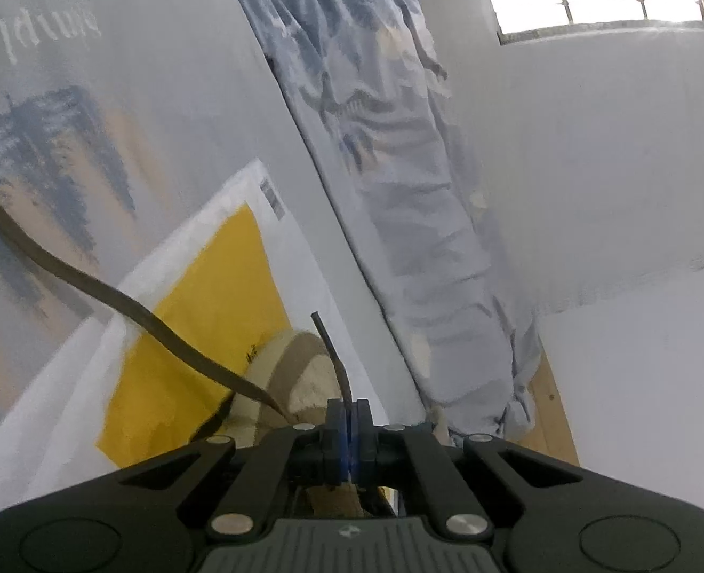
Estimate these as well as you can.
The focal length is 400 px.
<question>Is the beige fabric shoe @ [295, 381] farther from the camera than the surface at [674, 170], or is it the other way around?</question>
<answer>surface at [674, 170]</answer>
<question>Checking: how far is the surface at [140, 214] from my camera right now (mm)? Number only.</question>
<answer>193</answer>
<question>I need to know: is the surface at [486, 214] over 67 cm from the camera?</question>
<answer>yep</answer>
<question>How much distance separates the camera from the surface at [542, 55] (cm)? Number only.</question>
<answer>108.5</answer>
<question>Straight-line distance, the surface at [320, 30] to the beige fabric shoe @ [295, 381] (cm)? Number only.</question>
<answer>61.0</answer>
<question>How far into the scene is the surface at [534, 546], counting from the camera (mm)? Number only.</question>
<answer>49</answer>
